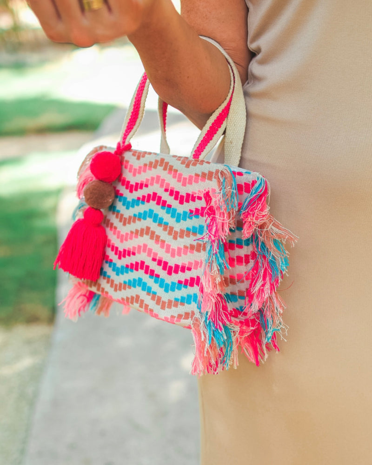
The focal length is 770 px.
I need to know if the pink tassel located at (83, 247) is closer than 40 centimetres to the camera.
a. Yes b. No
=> b
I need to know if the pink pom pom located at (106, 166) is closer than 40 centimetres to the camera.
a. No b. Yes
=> a
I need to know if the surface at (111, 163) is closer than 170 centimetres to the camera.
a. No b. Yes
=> b
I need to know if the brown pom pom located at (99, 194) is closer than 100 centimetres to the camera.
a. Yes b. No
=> a
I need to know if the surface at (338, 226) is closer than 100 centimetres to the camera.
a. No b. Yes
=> b
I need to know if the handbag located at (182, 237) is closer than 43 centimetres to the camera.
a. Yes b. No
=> b
